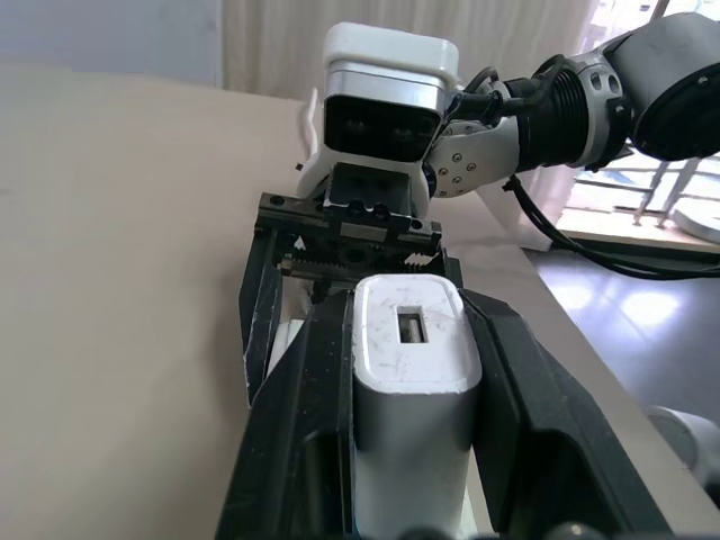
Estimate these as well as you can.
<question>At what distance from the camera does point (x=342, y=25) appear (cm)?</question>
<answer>Approx. 14.8 cm.</answer>
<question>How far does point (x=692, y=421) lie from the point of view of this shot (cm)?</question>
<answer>Approx. 35.9 cm.</answer>
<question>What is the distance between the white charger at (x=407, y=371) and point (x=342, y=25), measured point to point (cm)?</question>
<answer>Approx. 12.5 cm.</answer>
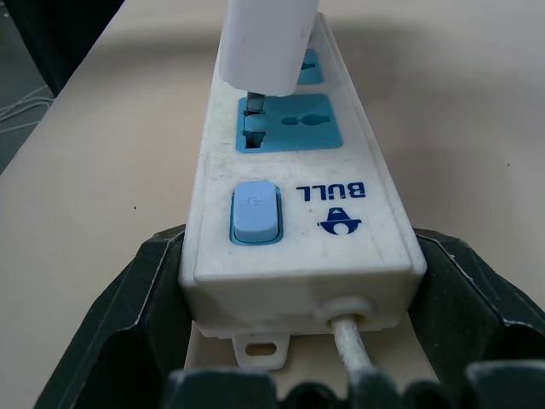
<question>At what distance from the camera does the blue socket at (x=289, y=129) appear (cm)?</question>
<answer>Approx. 10.6 cm.</answer>
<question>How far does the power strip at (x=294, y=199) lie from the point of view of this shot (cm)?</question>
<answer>Approx. 8.6 cm.</answer>
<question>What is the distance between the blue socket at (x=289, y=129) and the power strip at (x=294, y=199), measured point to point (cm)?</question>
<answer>Approx. 3.0 cm.</answer>
